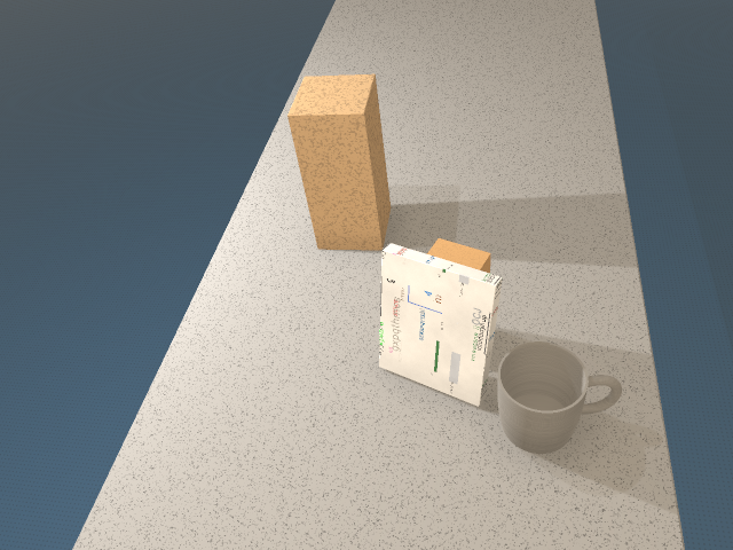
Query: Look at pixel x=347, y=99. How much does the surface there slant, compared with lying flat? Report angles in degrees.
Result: 0
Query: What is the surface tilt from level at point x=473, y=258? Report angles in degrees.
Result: 0
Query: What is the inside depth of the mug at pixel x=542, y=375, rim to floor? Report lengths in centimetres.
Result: 8
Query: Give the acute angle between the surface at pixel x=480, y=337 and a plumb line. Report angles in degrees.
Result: 14
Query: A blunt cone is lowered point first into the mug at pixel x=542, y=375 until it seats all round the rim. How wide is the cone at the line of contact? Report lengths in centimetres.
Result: 8
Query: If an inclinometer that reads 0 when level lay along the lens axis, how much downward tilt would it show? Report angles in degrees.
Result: 44
